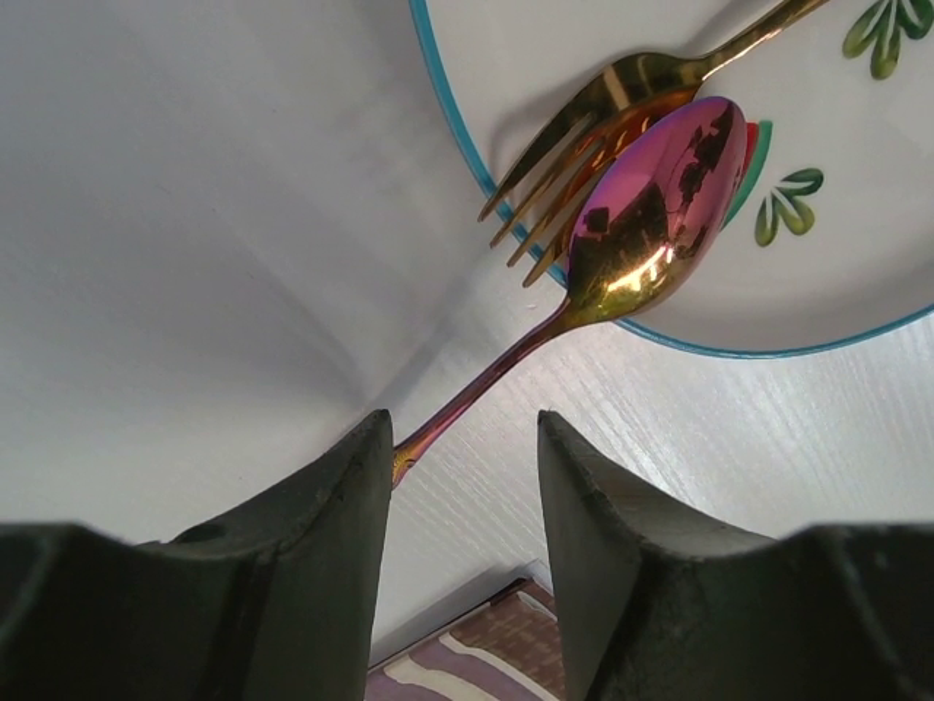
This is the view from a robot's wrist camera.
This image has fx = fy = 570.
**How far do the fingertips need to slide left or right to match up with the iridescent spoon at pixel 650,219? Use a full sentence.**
Measured left/right from the fingertips, the iridescent spoon at pixel 650,219 sits 4.0 cm right.

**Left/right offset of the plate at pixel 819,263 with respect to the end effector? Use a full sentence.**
The horizontal offset in the image from the tool tip to the plate at pixel 819,263 is 10.0 cm right.

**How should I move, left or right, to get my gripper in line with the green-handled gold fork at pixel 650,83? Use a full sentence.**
Horizontally, the green-handled gold fork at pixel 650,83 is offset from the gripper to the right.

